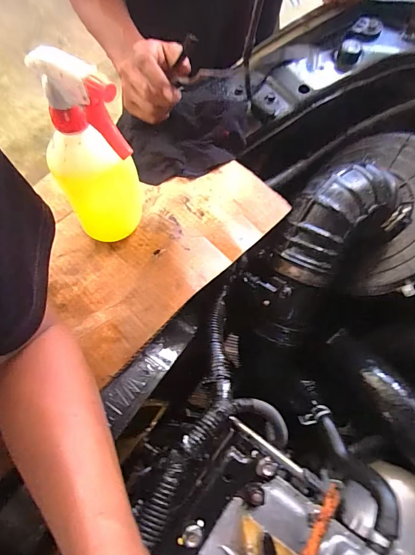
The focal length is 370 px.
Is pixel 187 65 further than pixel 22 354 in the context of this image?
Yes

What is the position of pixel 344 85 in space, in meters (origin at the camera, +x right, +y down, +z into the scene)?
(0.193, -0.270, 0.532)

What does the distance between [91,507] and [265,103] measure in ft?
1.61

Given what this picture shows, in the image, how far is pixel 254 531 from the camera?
1.103 feet

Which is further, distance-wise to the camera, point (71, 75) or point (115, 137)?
point (115, 137)

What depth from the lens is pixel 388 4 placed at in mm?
536

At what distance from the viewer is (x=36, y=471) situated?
0.27m

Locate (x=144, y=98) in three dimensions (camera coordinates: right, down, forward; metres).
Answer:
(-0.072, -0.204, 0.432)

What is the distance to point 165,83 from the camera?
393 millimetres

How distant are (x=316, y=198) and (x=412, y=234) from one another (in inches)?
5.63

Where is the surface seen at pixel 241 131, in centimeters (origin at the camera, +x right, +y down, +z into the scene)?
(4.3, -18.5, 48.0)

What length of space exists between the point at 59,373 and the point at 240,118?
37.0 centimetres

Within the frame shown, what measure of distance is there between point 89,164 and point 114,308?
151mm

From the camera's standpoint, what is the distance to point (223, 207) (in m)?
0.45

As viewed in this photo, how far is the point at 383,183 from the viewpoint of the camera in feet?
1.55

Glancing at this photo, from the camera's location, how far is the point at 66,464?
0.827ft

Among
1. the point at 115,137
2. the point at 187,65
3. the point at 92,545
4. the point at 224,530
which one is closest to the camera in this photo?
the point at 92,545

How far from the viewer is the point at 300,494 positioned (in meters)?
0.36

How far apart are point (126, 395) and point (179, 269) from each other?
14.1cm

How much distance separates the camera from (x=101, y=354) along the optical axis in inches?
14.98

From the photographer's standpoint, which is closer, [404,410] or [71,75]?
[71,75]

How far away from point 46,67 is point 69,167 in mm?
95

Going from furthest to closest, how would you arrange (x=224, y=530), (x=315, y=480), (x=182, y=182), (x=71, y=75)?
(x=182, y=182), (x=315, y=480), (x=224, y=530), (x=71, y=75)
